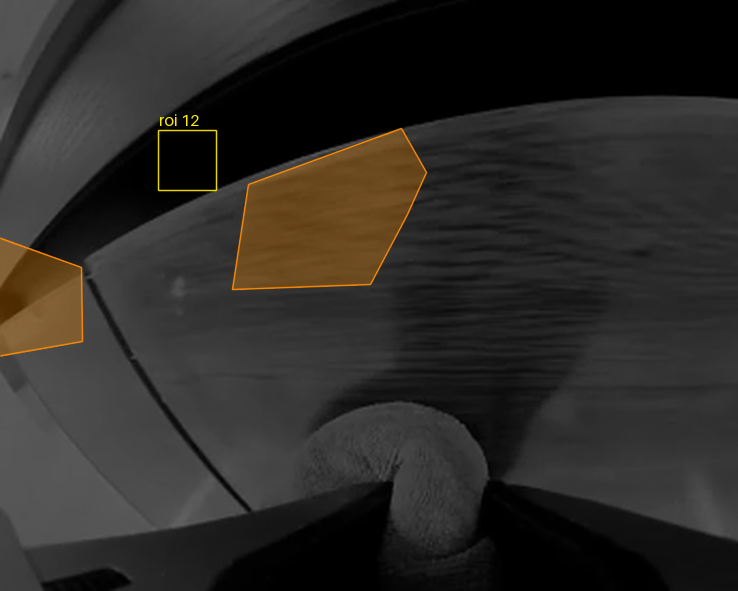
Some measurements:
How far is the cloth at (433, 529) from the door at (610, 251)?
8.5 cm.
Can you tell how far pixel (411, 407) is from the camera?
10.9 cm.
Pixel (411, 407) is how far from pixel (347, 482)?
3.4 cm.
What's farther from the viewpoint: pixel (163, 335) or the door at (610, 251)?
Pixel (163, 335).
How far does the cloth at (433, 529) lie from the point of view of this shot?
7.4 cm.
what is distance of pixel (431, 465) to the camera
8.6 cm.
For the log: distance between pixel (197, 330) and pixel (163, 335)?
2.8 cm.
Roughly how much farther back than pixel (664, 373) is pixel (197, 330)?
6.4 cm.
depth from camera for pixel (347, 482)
9.8 cm.
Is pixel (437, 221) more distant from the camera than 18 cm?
No.
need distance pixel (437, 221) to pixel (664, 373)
7.3 cm.
